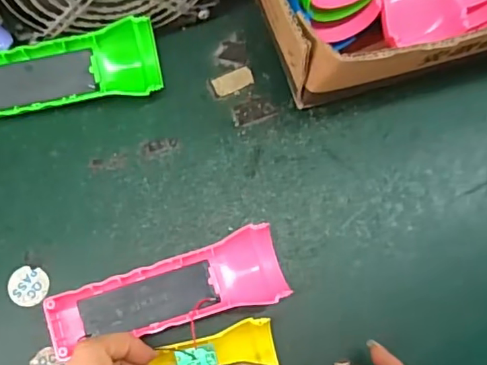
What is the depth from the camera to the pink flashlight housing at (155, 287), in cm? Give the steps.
Opposite edges: (50, 338), (278, 258)
Actual size across the line of sight ≈ 16.1 cm
Size in the image = √((278 − 50)² + (338 − 258)²) = 242 px
Focal length ≈ 520 px
Depth = focal length × actual size / size in the image = 520 × 16.1 / 242 = 34.6 cm
